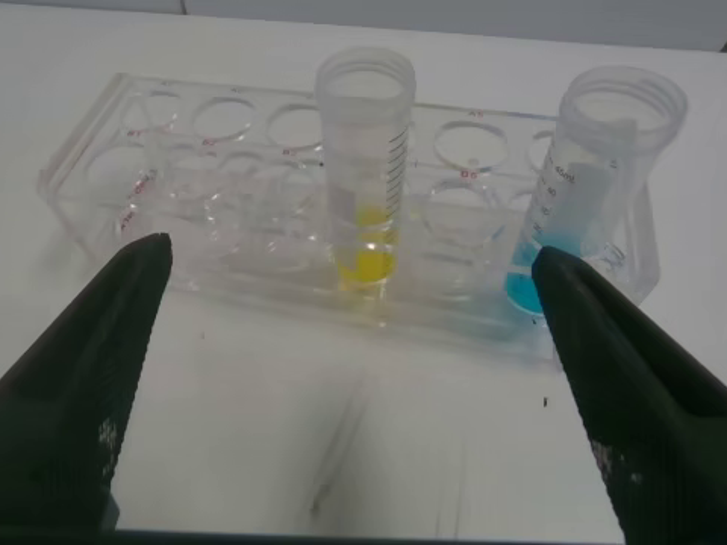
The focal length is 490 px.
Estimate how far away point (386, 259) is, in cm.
20.9
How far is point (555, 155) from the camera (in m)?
0.152
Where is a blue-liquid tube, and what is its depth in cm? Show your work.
Location: (624, 105)
Endpoints: (544, 162), (624, 212)
Size in pixels = sqrt((624 - 544)**2 + (212 - 162)**2) = 94 px
Real size ~ 2.9 cm
Depth = focal length * real size / size in pixels = 490 * 2.9 / 94 = 15.1 cm
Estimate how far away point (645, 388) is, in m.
0.079
